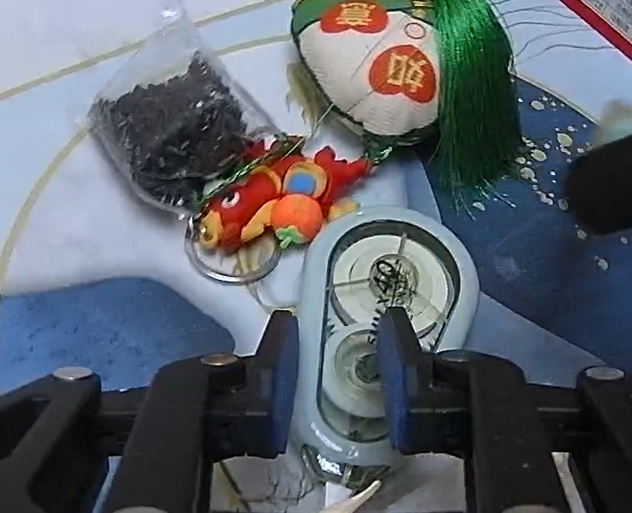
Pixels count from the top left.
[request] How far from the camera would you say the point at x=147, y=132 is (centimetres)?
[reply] Approx. 19.6 centimetres.
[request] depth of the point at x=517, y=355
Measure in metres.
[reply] Approx. 0.199 metres.
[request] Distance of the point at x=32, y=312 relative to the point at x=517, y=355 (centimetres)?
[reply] Approx. 14.7 centimetres.
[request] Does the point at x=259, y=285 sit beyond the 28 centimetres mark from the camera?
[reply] No.
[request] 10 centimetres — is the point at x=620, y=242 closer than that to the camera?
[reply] No.
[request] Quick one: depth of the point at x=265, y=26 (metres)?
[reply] Approx. 0.271 metres.
